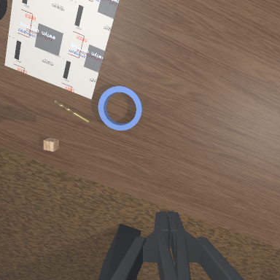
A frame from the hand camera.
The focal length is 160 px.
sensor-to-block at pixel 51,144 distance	402 millimetres
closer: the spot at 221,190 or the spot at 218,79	the spot at 218,79
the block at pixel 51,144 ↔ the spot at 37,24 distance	267 millimetres
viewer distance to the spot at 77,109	399 millimetres
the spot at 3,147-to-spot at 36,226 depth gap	1172 millimetres
